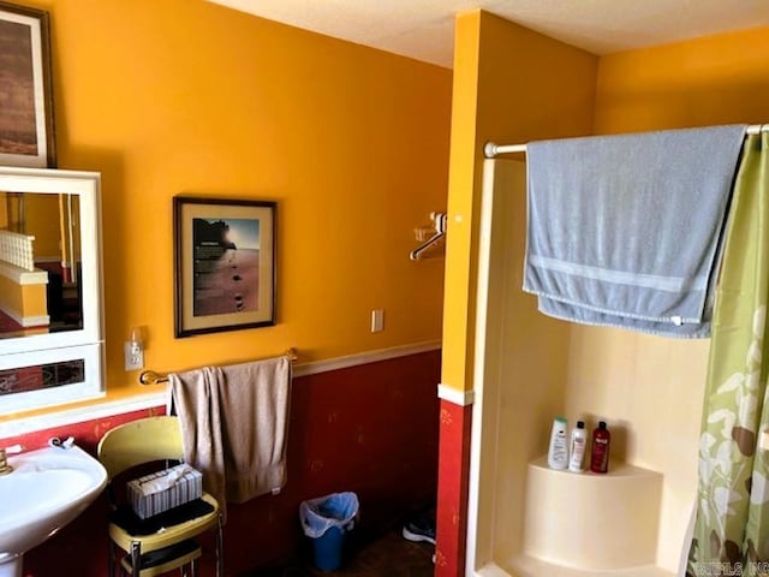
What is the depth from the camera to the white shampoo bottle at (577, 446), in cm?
238.7
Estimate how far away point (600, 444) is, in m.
2.396
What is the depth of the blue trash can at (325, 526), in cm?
256.2
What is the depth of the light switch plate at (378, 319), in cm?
280.1
